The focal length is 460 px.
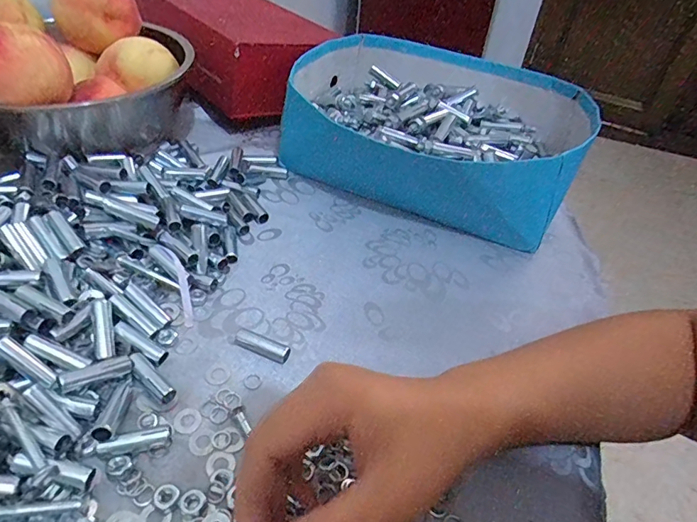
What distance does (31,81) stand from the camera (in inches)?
14.34

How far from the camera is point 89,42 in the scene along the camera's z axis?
0.47 meters

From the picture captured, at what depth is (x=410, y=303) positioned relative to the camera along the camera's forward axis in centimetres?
37.4

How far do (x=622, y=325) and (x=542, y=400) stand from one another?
4.57 inches

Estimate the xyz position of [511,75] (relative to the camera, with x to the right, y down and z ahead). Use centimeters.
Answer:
(19.1, -21.7, 53.8)

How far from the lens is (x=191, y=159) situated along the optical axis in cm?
47.7

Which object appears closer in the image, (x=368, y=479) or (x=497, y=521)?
(x=368, y=479)

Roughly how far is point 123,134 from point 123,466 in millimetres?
308

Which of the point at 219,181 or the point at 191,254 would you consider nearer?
the point at 191,254

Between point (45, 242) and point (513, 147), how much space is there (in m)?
0.40

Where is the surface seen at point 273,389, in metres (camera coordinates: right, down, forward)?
(-0.049, 0.085, 0.303)

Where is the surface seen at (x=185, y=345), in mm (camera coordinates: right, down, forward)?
(-114, 59, 322)

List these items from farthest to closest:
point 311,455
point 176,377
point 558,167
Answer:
point 558,167, point 176,377, point 311,455

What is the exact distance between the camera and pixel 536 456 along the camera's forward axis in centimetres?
28.2

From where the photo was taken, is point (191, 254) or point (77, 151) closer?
point (191, 254)

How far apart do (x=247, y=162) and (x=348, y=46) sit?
7.62 inches

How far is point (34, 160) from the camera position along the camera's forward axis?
400 mm

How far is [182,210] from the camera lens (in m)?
0.39

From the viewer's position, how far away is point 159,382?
0.943 ft

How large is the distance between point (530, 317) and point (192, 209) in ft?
0.97

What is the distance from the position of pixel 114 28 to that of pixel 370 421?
47.9 centimetres

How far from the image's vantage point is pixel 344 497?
187 millimetres

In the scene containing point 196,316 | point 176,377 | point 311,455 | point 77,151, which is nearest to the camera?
point 311,455
